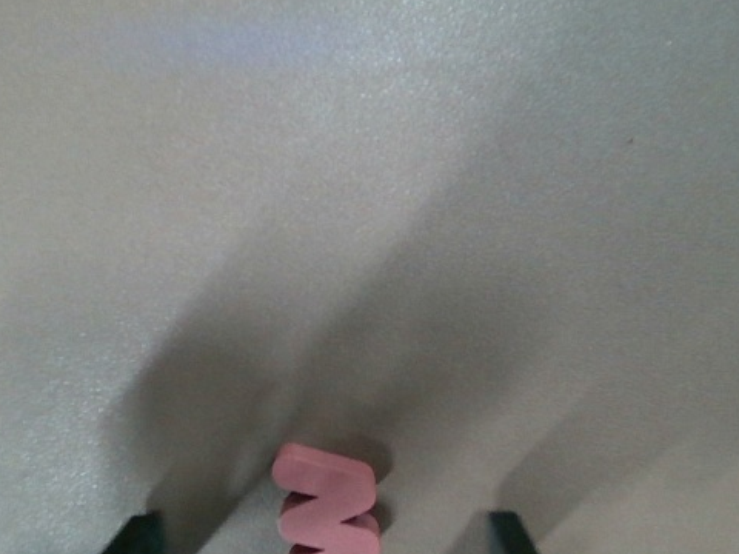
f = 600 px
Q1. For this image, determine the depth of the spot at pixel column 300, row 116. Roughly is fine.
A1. About 14 centimetres.

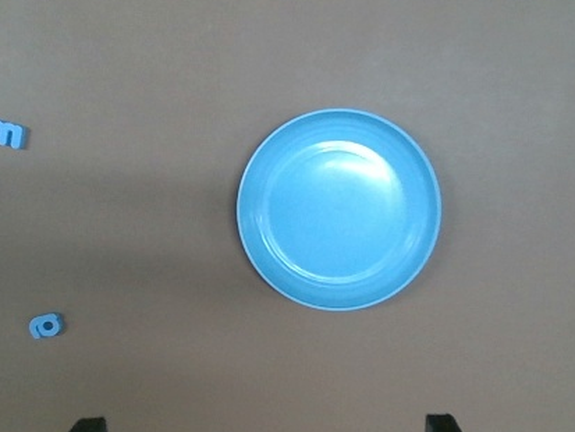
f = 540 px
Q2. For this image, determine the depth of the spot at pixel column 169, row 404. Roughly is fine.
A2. About 58 centimetres.

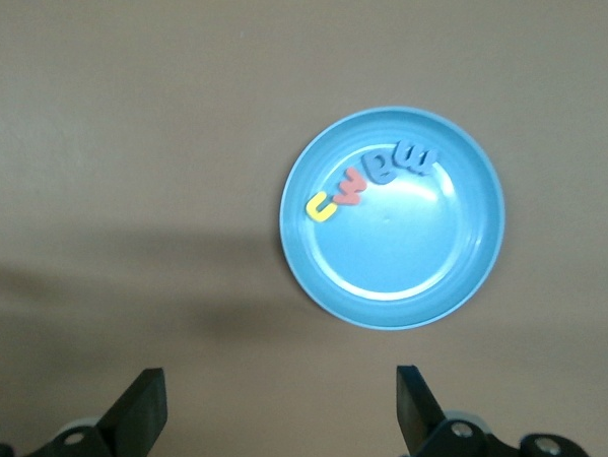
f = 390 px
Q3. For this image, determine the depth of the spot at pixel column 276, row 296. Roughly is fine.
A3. About 38 centimetres.

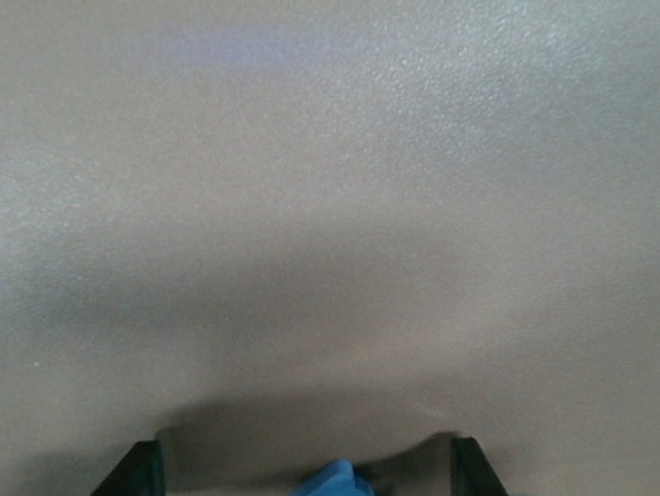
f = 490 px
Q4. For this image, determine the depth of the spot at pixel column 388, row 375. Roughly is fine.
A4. About 14 centimetres.

